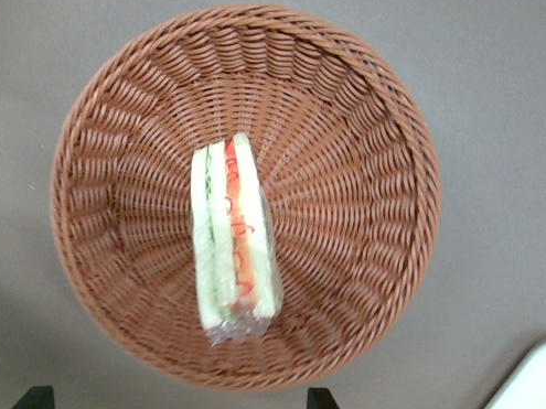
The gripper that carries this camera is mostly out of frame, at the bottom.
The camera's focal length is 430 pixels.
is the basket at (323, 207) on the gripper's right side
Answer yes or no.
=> Yes
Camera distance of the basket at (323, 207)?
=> Somewhere near 350 mm.
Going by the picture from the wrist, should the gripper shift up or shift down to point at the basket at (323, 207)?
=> Up in the wrist-cam view.
